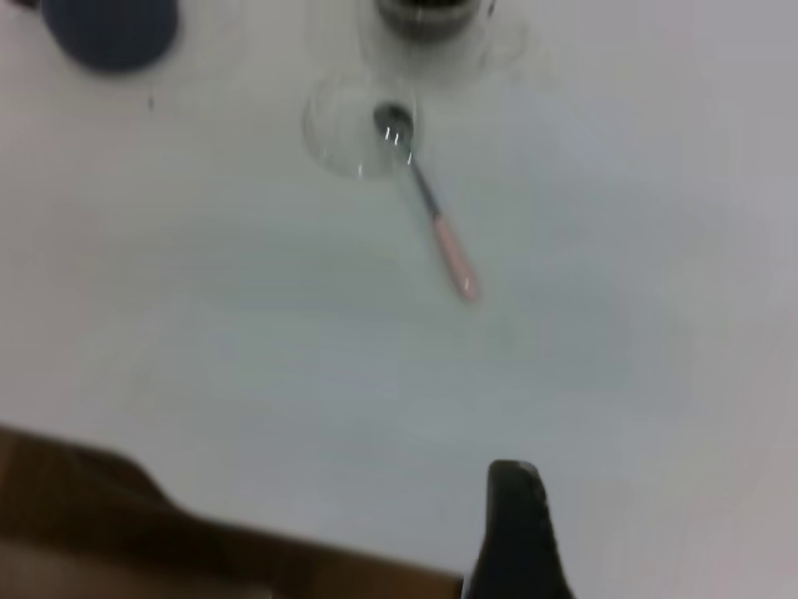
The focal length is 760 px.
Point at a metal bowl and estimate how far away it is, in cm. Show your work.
Position in the image: (428, 21)
Edges: (385, 21), (470, 21)
Apparent size = 470 - 385 = 85 px
Physical size: about 6.0 cm
Depth = focal length * physical size / apparent size = 760 * 6.0 / 85 = 53.6 cm
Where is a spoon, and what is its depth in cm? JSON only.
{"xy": [392, 117], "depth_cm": 55.0}
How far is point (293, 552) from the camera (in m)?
0.438
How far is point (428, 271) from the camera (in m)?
0.508
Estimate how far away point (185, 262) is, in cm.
50.1
